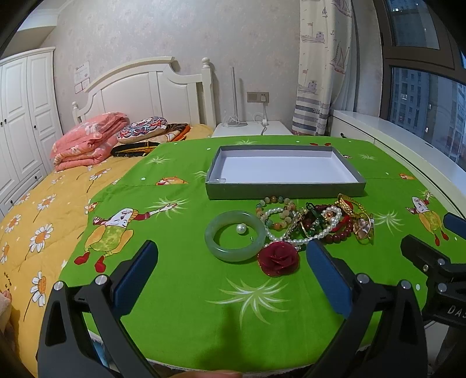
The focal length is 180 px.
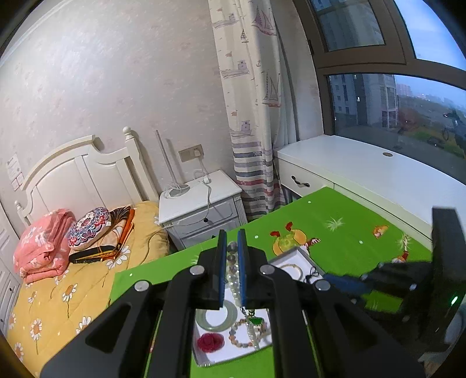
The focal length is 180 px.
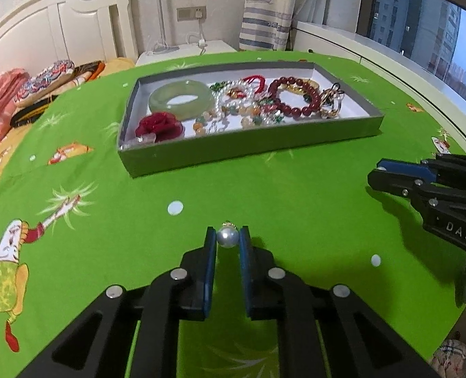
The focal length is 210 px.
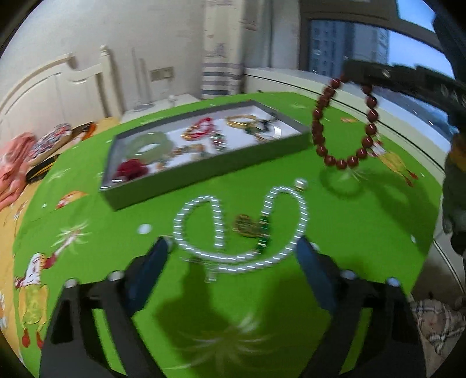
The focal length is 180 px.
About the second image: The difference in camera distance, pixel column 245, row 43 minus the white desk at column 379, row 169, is 21.3 centimetres.
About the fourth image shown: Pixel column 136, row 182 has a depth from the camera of 16.8 centimetres.
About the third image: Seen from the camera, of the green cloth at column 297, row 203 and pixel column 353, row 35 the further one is pixel column 353, row 35.
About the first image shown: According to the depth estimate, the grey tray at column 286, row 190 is 28.3 centimetres from the camera.
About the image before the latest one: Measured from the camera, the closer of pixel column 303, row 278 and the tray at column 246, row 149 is pixel column 303, row 278.
